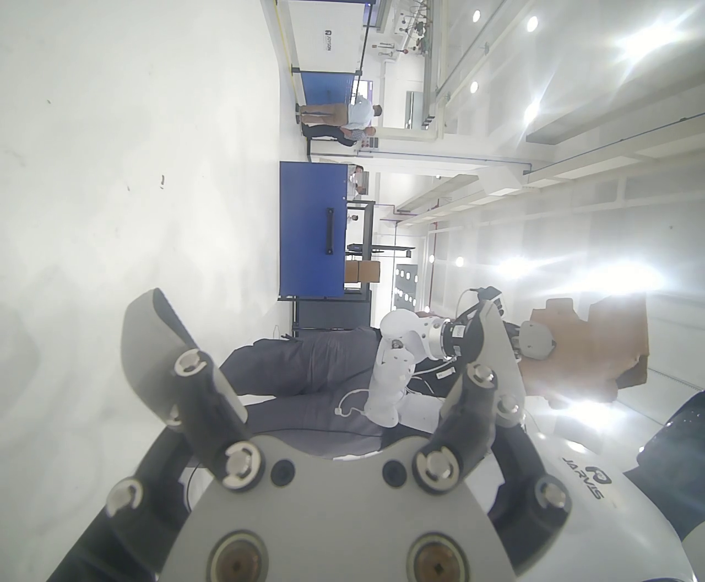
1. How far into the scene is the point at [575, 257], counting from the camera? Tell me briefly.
Looking through the camera, the point at [575, 257] is about 3.96 m away.
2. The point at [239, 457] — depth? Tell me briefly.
The range from the camera to the point at [239, 457] is 0.06 m.
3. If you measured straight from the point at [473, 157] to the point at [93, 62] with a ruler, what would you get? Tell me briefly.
The Euclidean distance from the point at [473, 157] to the point at [93, 62] measures 5.97 m.
